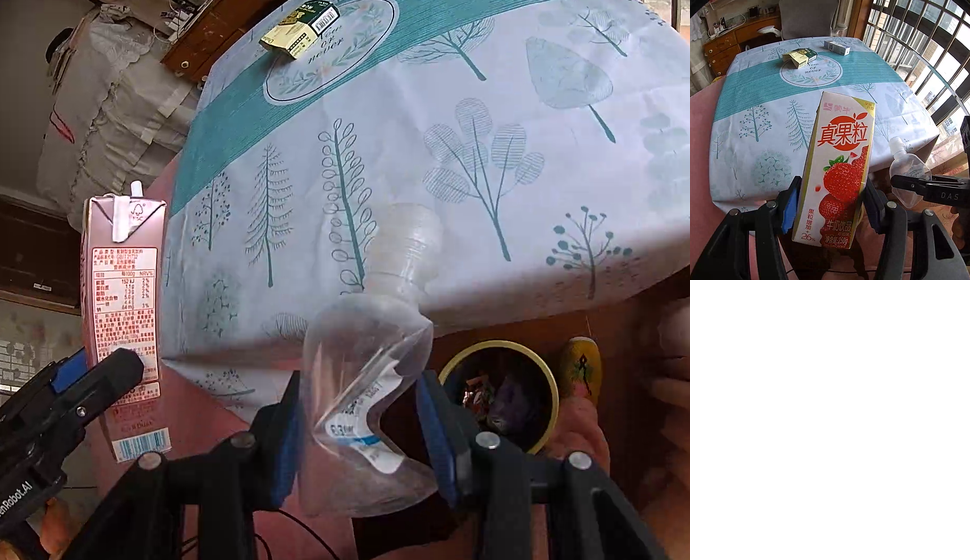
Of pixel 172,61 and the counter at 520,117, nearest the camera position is the counter at 520,117.
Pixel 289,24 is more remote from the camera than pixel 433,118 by 110 mm.
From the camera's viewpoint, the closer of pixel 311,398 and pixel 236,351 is pixel 311,398.
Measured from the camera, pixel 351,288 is 212 mm away.
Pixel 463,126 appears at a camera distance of 188 mm.
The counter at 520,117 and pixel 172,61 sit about 1485 mm from each other.
